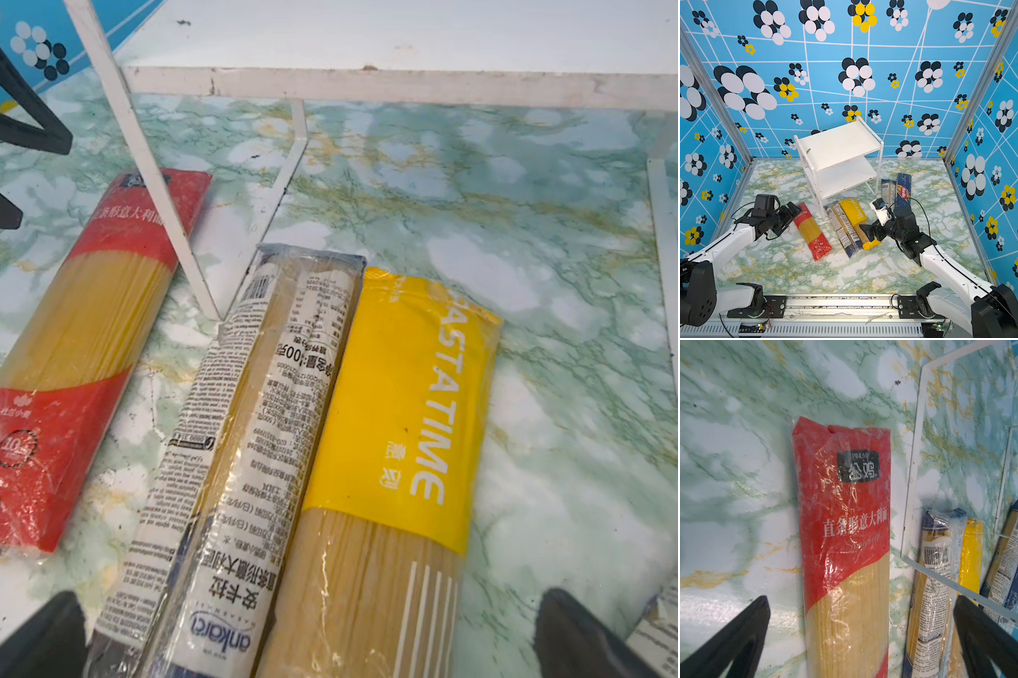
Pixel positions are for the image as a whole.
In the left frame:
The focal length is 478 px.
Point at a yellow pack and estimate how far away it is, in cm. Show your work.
Pixel: (401, 429)
Edges: (335, 388), (481, 428)
Span in pixels = sqrt((481 - 335)**2 + (428 - 388)**2) = 151 px
True span ~ 7.7 cm
Depth = focal length * true span / span in pixels = 478 * 7.7 / 151 = 24.4 cm
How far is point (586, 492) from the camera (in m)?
0.238
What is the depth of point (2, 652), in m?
0.072
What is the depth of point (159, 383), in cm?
31.5
